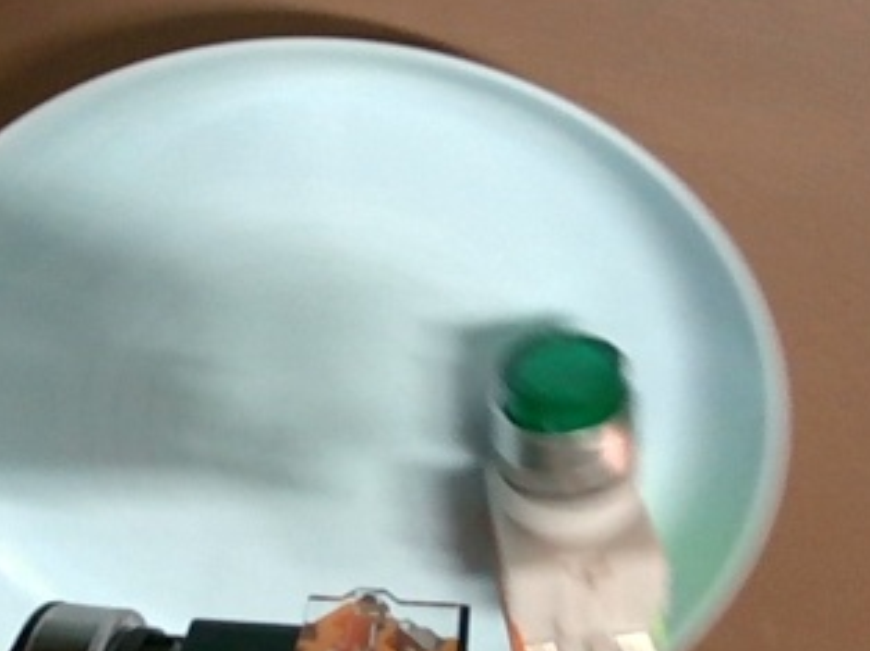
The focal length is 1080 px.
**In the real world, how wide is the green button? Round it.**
2 cm

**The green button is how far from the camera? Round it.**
20 cm

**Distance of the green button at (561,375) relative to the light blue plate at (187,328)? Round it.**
7 cm

